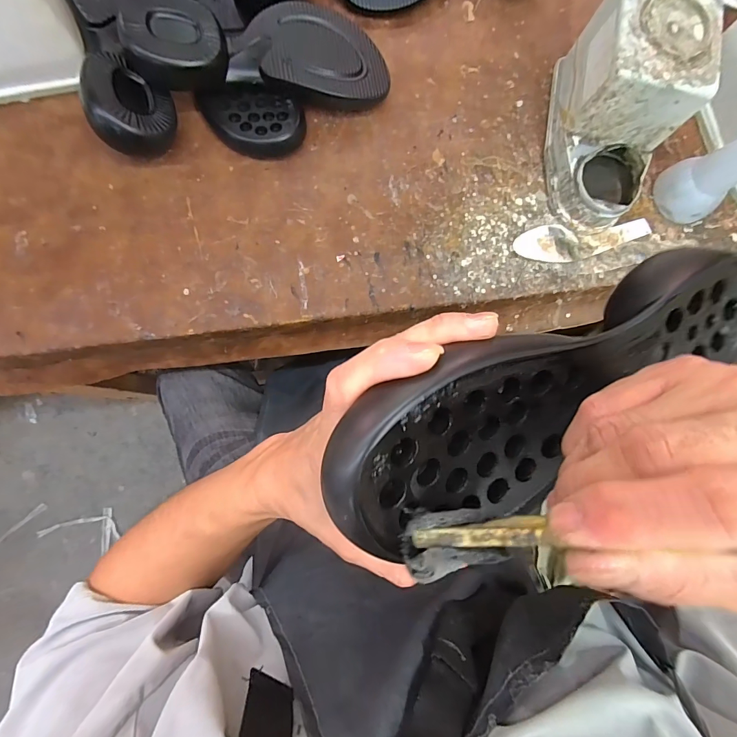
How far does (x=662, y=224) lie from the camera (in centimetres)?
44.6

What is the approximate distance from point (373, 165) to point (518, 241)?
7.08 inches

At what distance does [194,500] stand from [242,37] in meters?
0.423

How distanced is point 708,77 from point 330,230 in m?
0.368

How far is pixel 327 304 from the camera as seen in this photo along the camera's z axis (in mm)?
413

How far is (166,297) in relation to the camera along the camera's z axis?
1.314 ft

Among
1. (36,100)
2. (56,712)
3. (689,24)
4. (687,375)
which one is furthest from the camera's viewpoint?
(36,100)

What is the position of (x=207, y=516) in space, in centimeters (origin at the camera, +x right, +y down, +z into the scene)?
(-10.3, 9.6, 25.5)

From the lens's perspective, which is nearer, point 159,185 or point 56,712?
point 56,712

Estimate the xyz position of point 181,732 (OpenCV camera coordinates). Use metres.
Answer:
(-0.083, 0.163, 0.176)

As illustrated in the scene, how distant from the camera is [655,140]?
15.59 inches

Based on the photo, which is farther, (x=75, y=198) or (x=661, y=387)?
(x=75, y=198)

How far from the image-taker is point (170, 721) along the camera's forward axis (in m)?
0.182

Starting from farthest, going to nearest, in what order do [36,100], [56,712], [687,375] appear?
[36,100] → [56,712] → [687,375]

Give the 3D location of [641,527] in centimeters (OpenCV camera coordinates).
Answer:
(7.0, 4.1, 9.6)

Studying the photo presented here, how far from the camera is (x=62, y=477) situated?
1028mm

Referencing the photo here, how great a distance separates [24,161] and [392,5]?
41.5 cm

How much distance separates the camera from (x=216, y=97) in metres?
0.403

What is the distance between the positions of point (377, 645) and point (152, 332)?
0.340m

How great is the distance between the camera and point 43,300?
1.282 feet

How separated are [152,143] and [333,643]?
45.2 centimetres

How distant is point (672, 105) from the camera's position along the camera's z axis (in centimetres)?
35.5

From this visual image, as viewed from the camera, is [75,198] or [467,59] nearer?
[75,198]
